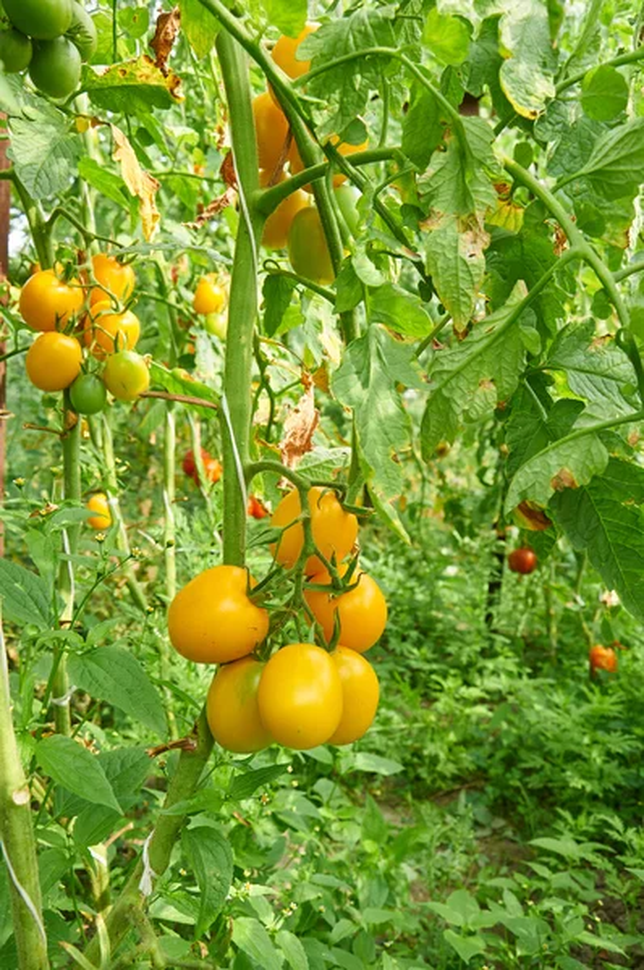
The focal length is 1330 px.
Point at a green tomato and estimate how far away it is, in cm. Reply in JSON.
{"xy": [309, 248], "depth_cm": 83.6}
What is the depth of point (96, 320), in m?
1.155
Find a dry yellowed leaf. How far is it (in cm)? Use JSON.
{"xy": [138, 183], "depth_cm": 92.4}
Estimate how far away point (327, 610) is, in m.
0.768
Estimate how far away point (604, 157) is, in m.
0.690
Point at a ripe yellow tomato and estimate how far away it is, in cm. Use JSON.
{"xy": [300, 695], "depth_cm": 71.1}
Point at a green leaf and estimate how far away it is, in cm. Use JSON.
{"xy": [474, 374], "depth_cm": 71.5}
